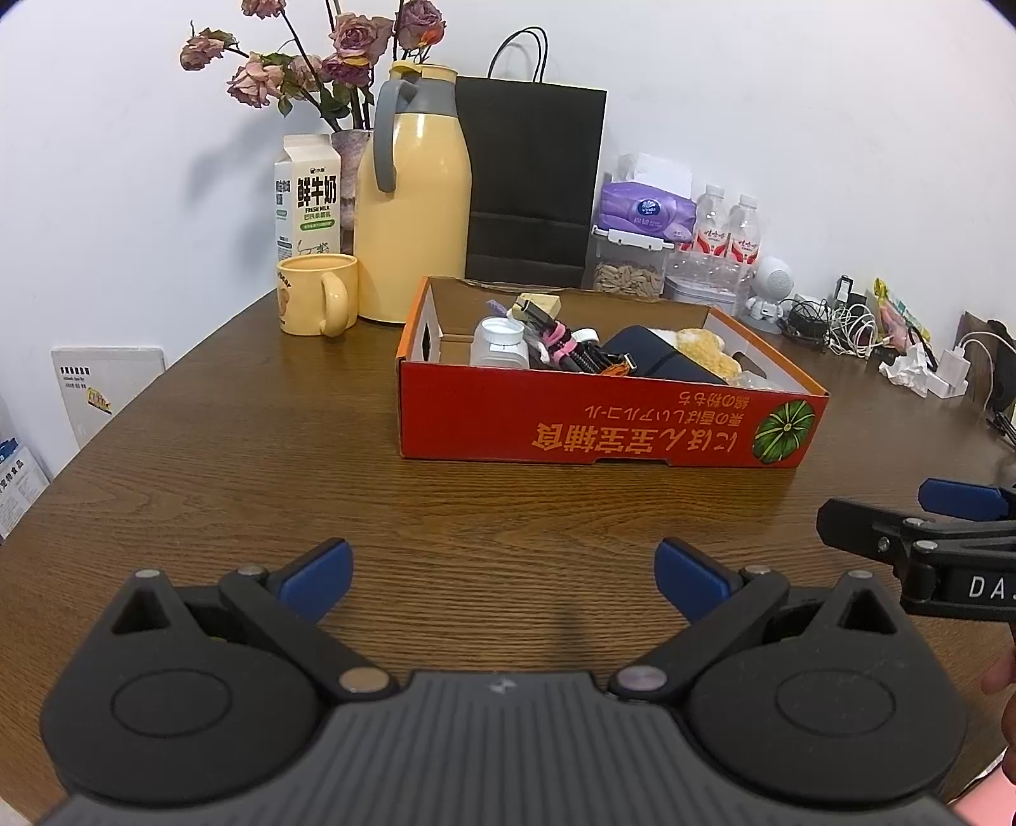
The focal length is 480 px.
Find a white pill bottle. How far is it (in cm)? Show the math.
Position in the image: (500, 344)
Edges: (472, 340), (525, 343)
Apparent size = √((525 − 472)² + (343 − 340)²) = 53 px
Real size ≈ 3.8 cm
Depth = focal length × real size / apparent size = 480 × 3.8 / 53 = 34.4 cm
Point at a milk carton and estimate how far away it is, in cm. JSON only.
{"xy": [307, 197], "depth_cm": 52.4}
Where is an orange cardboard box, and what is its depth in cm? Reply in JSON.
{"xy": [571, 426], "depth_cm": 30.4}
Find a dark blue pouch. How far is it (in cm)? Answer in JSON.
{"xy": [654, 363], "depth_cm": 37.3}
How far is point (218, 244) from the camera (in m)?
0.704
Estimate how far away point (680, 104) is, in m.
0.606
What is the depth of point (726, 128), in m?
0.621
